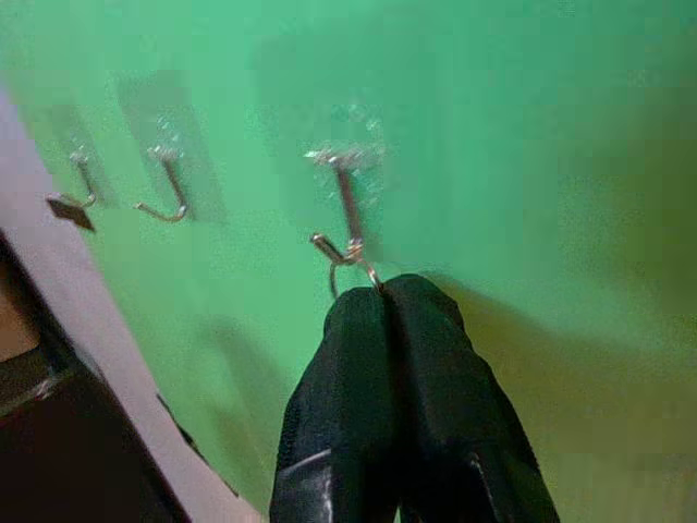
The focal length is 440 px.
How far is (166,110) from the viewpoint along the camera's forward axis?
5.64 inches

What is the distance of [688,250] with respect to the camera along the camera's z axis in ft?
0.207

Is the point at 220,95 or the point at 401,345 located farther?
the point at 220,95

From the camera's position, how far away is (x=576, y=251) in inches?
2.89

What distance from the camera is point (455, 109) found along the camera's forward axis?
76 millimetres

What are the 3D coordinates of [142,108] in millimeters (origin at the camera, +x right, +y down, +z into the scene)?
(-72, -52, 154)

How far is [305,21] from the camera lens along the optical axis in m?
0.089

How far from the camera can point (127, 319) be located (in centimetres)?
33.9

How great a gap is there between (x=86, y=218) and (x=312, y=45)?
24.6 cm

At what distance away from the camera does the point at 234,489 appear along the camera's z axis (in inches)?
15.08

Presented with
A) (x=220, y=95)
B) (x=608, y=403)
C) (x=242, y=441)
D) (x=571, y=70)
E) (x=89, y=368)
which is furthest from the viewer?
(x=89, y=368)

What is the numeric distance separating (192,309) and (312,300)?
0.109m

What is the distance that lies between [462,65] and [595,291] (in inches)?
1.73

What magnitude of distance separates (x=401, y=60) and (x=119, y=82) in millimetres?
122

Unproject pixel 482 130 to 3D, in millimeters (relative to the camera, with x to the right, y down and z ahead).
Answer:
(23, -22, 74)

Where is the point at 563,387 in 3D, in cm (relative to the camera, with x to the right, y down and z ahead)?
(4.4, 2.6, 8.9)

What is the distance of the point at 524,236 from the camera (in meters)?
0.078

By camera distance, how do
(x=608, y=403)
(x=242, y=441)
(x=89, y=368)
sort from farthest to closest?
(x=89, y=368)
(x=242, y=441)
(x=608, y=403)

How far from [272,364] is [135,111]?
0.362 feet

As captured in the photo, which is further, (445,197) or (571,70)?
(445,197)

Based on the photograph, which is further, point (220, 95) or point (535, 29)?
point (220, 95)

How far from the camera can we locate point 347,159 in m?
0.099
